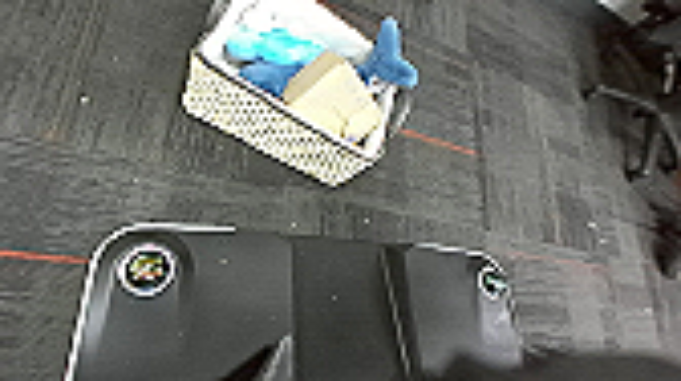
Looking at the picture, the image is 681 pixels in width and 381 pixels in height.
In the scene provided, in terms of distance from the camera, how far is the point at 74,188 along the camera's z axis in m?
0.620

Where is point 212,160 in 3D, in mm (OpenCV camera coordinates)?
(-254, -84, 750)

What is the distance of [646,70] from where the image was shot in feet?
6.510

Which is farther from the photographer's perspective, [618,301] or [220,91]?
[618,301]

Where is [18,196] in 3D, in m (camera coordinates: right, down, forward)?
(-0.511, -0.007, 0.581)

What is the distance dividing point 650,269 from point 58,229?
6.502 feet

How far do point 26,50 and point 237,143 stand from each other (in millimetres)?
392

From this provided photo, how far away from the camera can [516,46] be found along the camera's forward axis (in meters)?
1.446

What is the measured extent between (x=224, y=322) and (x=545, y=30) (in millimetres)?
1813

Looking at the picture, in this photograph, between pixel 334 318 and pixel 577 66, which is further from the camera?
pixel 577 66

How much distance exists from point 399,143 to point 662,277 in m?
1.389

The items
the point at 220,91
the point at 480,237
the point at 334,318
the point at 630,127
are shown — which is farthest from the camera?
the point at 630,127

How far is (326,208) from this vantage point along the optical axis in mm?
849

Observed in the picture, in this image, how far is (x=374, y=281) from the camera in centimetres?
57.5

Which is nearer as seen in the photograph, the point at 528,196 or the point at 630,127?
the point at 528,196

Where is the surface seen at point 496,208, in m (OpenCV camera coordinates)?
(0.501, 0.025, 1.131)

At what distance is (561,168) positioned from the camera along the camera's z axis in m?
1.367

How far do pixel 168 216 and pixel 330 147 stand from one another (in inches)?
13.20

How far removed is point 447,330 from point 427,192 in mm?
510

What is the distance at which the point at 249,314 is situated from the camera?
0.440m

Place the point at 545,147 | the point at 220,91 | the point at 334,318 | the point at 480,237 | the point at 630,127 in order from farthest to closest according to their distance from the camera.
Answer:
the point at 630,127 → the point at 545,147 → the point at 480,237 → the point at 220,91 → the point at 334,318

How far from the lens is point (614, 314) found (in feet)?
4.203

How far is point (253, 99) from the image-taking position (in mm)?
656
